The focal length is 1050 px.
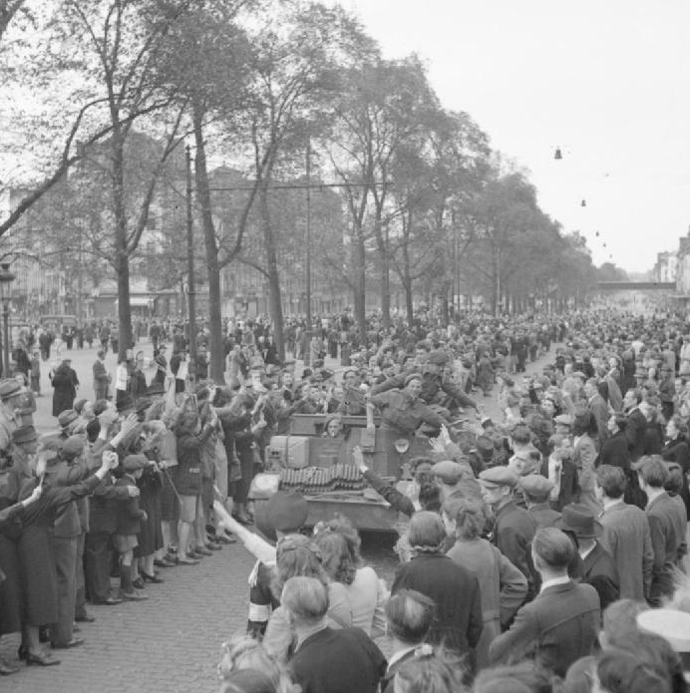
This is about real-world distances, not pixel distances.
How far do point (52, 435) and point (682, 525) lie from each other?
228 inches

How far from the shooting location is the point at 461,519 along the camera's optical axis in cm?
636

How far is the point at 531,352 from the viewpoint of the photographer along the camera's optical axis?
5327 centimetres

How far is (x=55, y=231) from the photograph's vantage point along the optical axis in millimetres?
26676

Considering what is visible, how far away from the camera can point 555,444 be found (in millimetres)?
11532

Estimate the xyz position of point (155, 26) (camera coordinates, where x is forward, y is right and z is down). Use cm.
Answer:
(2412, -438, -738)

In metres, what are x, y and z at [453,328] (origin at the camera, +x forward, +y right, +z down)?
(51.54, 5.32, -0.88)

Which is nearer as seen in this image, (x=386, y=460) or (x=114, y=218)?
(x=386, y=460)

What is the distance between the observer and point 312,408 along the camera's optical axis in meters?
15.3

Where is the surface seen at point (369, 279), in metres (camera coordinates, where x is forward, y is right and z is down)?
(62.70, 1.46, -4.00)

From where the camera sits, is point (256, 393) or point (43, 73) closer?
point (256, 393)

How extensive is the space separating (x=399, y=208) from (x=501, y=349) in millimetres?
12034

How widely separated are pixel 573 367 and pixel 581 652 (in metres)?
20.2

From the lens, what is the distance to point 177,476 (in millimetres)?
11863

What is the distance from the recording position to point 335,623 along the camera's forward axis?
552cm

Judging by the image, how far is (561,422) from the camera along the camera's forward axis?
12.4m

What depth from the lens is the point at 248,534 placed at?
6730 mm

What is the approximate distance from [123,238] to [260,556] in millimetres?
21131

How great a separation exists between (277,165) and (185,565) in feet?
84.7

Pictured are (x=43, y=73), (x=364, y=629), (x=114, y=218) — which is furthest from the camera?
(x=114, y=218)

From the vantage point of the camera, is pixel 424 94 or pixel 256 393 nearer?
pixel 256 393

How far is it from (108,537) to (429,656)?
21.1 ft

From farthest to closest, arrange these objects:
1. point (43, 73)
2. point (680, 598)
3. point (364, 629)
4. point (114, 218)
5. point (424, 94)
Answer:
point (424, 94) > point (114, 218) > point (43, 73) > point (364, 629) > point (680, 598)
